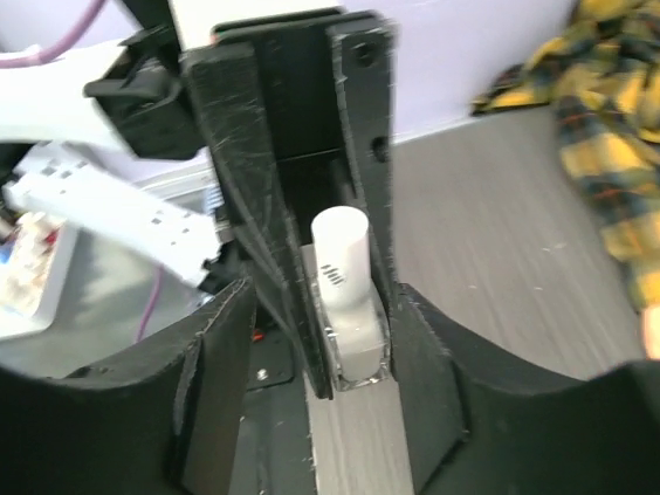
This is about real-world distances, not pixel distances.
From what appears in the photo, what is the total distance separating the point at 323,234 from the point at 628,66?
63.4 centimetres

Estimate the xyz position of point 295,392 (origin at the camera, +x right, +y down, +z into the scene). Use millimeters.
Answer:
(-39, 163, 519)

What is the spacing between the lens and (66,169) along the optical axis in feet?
1.398

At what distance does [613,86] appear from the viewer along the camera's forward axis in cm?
58.5

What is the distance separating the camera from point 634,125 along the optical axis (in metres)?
0.575

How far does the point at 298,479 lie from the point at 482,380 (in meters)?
0.456

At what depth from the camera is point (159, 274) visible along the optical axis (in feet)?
2.157

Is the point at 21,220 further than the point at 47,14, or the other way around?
the point at 21,220

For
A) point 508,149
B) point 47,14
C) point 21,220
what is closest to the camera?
point 47,14

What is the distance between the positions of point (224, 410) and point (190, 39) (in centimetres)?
12.9

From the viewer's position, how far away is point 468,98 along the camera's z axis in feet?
2.421

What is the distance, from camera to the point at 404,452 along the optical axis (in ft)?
1.509

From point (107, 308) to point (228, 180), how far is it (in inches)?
22.78

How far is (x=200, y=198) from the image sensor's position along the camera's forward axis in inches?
28.57

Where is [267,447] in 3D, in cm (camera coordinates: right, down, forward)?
(-6.7, 21.3, 49.1)

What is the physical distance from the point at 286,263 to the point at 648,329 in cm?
45.2

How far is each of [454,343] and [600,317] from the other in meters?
0.485

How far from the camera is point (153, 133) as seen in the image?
274 millimetres

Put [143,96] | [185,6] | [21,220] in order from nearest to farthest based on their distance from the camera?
[185,6] < [143,96] < [21,220]

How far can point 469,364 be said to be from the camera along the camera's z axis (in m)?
0.076

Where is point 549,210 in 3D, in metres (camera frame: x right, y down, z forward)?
(0.278, -0.048, 0.578)

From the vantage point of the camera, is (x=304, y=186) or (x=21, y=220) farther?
(x=21, y=220)

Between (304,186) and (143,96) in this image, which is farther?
(143,96)
